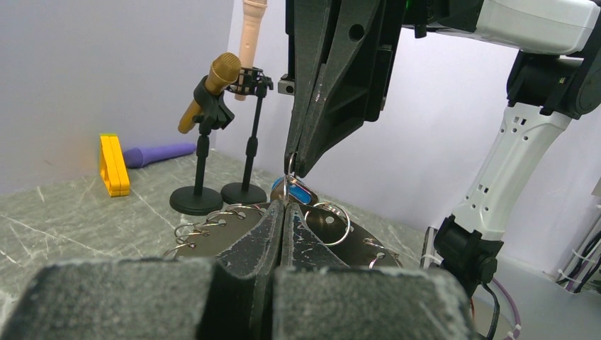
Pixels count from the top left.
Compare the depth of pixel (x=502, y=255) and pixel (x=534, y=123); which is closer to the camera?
Pixel (x=534, y=123)

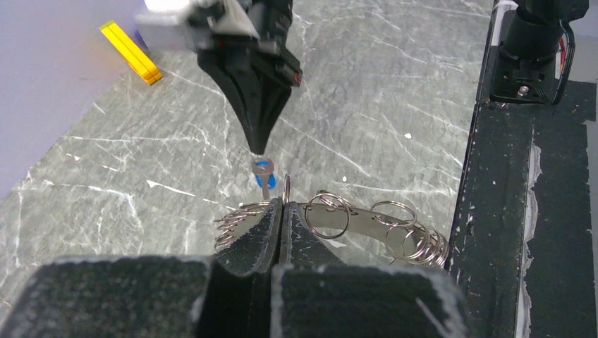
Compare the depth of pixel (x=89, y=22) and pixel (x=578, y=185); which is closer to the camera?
Pixel (x=578, y=185)

